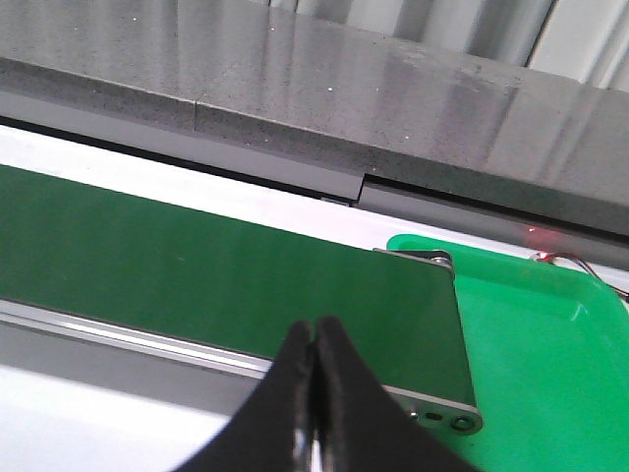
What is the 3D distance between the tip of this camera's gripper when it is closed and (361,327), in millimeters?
260

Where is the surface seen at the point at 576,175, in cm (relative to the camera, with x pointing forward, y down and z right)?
(62.7, -6.3, 34.1)

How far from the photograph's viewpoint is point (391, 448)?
6.4 centimetres

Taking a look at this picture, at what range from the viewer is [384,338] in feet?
1.197

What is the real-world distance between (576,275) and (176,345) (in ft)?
1.476

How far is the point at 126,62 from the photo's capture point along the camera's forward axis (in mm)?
644

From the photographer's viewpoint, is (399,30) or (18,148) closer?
(18,148)

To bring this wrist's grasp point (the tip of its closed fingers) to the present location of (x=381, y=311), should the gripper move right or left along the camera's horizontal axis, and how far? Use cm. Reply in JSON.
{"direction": "right", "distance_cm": 5.4}

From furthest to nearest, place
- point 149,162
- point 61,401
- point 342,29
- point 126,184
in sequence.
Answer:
point 342,29 > point 149,162 > point 126,184 > point 61,401

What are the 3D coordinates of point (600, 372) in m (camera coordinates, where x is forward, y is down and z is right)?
(0.476, 0.144, 0.282)

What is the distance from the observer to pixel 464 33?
1.042 metres

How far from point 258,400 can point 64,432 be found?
32.0 centimetres

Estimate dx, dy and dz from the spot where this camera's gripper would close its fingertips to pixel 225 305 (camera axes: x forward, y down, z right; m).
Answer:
(0.246, 0.028, -0.067)

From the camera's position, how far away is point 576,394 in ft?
1.461

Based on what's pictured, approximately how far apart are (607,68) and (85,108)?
1040mm

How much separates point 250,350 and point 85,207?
20.4cm

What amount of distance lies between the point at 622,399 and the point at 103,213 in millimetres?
499

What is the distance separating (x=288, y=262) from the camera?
0.416m

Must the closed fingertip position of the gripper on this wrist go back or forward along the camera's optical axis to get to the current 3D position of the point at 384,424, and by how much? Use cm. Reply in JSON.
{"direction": "back", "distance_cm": 4.5}

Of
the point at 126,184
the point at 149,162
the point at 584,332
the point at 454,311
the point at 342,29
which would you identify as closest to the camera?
the point at 454,311

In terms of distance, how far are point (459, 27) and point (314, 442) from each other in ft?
3.654

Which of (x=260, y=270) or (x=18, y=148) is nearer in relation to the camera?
(x=260, y=270)

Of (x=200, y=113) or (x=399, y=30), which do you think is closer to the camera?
(x=200, y=113)

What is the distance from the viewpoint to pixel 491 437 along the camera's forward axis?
391 millimetres

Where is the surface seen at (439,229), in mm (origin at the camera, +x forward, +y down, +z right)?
(639, 7, 170)

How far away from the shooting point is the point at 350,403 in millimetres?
77

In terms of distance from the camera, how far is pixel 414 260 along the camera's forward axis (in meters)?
0.452
